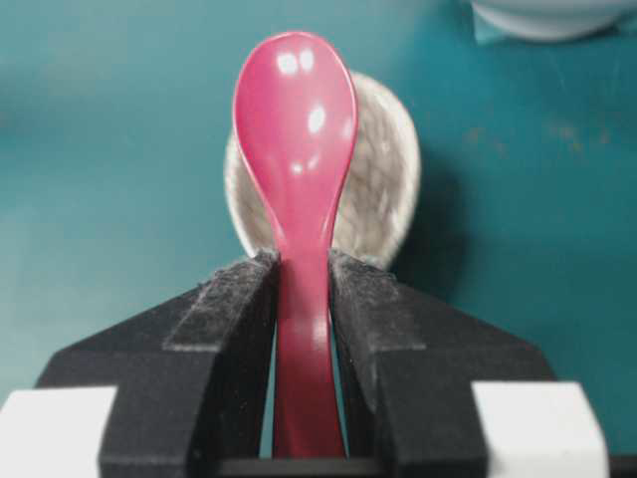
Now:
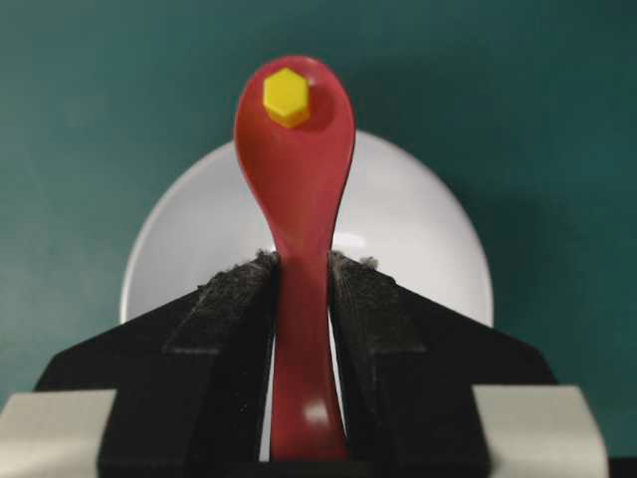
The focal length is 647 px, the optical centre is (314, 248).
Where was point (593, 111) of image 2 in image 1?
out of view
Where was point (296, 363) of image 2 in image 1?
moved
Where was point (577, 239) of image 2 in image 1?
out of view
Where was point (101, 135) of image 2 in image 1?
out of view
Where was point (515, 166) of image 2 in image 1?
out of view
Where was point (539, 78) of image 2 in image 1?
out of view
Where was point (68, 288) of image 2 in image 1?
out of view
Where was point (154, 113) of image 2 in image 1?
out of view
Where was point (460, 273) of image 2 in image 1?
out of view
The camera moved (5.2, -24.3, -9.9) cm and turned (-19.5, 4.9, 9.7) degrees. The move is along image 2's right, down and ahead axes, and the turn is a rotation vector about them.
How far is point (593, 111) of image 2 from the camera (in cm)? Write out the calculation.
Same point in image 1: out of view, so can't triangulate
Estimated depth ≈ 32.6 cm
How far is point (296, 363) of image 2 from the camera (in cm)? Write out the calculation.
Same point in image 1: it moved, so can't triangulate
Estimated depth ≈ 15.7 cm
